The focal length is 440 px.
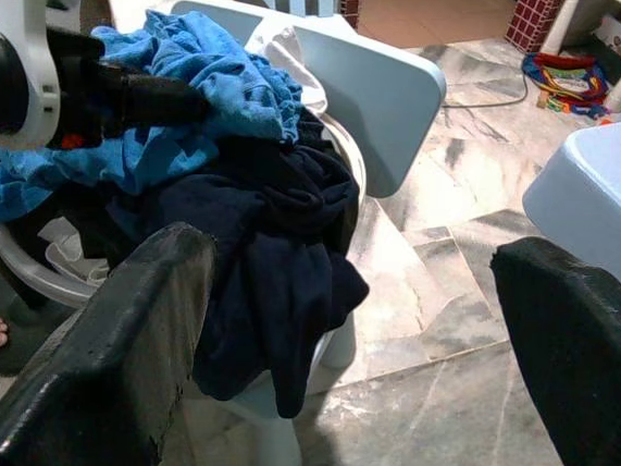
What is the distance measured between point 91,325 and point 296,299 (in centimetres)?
24.7

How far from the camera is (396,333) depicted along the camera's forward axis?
1000mm

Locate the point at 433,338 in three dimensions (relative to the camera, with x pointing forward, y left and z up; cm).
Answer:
(99.8, -28.0, -23.9)

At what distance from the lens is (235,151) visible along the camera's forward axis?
32.2cm

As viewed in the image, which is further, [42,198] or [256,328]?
[42,198]

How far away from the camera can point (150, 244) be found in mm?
86

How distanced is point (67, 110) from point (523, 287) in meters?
0.235

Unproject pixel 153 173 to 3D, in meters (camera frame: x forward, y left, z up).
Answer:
(0.308, 0.108, 0.041)

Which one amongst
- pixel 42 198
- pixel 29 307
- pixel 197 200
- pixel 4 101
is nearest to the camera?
pixel 4 101

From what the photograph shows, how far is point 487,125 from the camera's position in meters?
1.557

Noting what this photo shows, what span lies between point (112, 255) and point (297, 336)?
14.7cm

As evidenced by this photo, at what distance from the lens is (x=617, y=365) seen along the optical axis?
6.2cm

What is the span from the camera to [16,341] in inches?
37.10

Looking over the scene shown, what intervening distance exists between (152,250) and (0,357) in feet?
3.483

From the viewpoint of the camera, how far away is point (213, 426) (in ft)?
2.790

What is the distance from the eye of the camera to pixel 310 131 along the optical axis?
0.413 metres

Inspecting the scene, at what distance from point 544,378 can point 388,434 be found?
0.859m

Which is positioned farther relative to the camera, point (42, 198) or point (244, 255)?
point (42, 198)

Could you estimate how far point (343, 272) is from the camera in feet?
1.184

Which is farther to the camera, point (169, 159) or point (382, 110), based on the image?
point (382, 110)

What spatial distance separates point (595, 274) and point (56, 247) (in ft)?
1.297

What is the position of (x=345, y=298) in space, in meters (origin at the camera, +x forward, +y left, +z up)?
(0.357, -0.028, -0.053)

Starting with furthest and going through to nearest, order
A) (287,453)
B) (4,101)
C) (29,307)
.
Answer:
(29,307), (287,453), (4,101)
